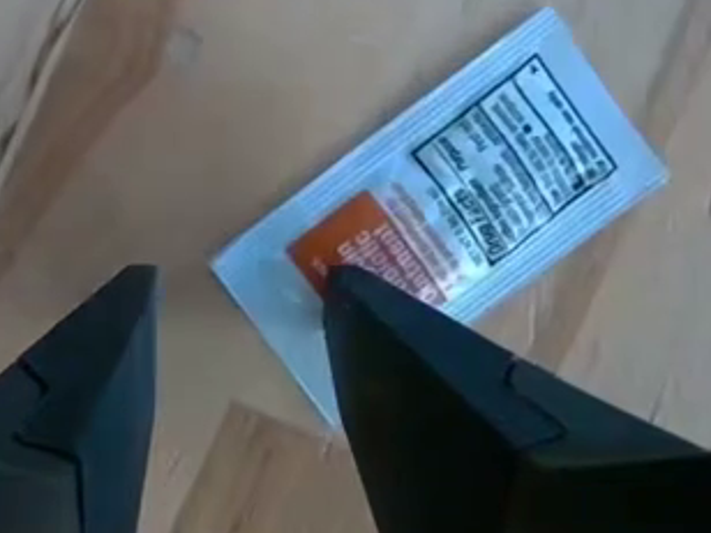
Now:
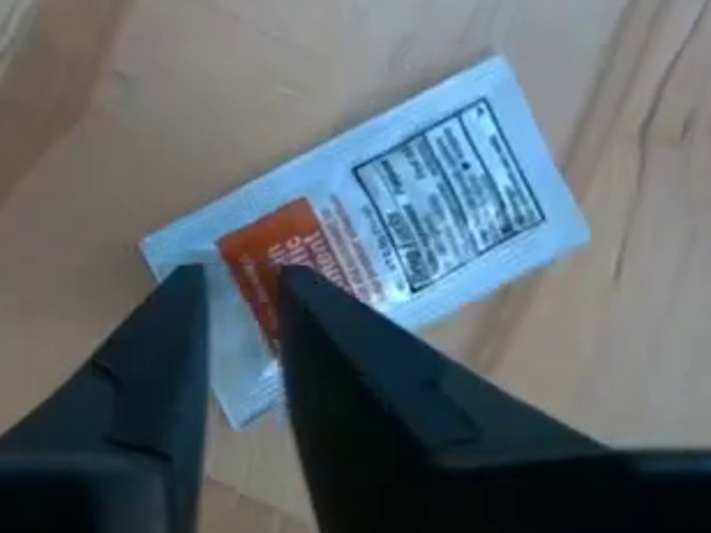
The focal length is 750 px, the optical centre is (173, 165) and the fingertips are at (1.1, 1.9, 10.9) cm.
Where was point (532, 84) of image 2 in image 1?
[610, 21]
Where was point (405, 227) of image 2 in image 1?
[474, 201]
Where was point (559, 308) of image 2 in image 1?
[648, 252]
